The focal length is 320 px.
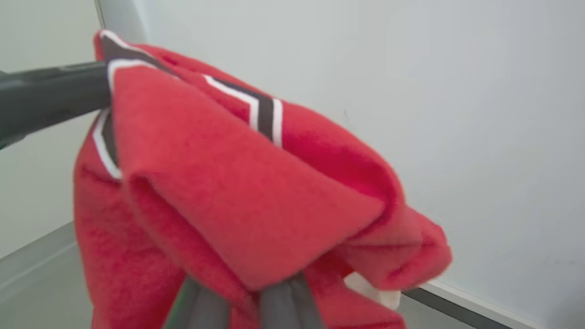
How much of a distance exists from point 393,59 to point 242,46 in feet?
1.090

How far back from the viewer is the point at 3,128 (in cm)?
7.1

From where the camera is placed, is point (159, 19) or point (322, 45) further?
point (159, 19)

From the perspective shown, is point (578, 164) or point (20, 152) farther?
point (20, 152)

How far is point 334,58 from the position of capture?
0.585 meters

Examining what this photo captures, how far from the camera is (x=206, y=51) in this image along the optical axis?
0.772 m

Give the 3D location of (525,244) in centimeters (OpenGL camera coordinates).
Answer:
(35.7, -12.3, -52.6)

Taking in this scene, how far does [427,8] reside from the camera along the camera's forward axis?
18.68 inches

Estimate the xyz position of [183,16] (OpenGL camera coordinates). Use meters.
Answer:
(-0.276, 0.372, -0.774)

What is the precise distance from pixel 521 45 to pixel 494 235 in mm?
292

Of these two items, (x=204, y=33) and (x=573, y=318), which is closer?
(x=573, y=318)

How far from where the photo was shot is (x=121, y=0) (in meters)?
0.854

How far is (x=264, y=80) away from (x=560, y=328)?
690 millimetres

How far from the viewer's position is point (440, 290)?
63.9 centimetres

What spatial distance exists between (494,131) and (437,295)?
1.121ft

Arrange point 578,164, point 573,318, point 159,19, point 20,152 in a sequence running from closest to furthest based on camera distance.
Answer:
1. point 578,164
2. point 573,318
3. point 20,152
4. point 159,19

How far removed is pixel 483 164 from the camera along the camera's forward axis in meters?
0.516

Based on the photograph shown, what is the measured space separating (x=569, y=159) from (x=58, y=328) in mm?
983

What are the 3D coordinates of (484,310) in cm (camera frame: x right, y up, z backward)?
(34.1, -26.3, -60.2)

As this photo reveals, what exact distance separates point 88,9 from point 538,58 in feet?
2.742

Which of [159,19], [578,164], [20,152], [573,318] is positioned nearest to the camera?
[578,164]

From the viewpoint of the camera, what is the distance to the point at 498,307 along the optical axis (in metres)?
0.594

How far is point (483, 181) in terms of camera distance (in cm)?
52.6
